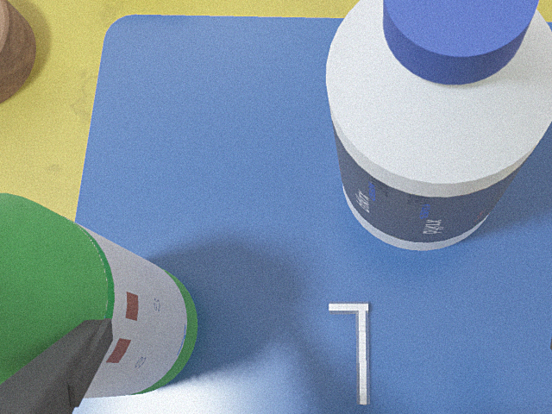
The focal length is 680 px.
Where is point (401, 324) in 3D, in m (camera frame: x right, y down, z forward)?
(0.044, 0.042, 0.239)

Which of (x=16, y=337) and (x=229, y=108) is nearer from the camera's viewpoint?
(x=16, y=337)

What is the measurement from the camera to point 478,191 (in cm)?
17.2

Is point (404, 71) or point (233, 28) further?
point (233, 28)

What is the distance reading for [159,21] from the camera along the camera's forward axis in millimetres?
283

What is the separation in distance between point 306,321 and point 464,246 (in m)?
0.063

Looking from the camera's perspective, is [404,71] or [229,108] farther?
[229,108]

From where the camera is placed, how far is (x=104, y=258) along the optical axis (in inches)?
6.76

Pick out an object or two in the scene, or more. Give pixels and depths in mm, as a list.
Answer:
- hex key (360, 344): 236 mm
- bottle (437, 110): 148 mm

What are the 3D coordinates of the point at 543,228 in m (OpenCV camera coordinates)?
(0.096, 0.008, 0.240)

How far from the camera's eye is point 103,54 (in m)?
0.282

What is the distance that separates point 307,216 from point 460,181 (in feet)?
0.325

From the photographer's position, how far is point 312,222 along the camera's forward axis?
25.3 cm

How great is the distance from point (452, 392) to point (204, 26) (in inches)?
6.70

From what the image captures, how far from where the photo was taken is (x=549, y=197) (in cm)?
24.3

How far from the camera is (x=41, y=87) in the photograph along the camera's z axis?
0.283 m

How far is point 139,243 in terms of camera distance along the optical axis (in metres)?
0.260

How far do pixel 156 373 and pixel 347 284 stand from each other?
73mm
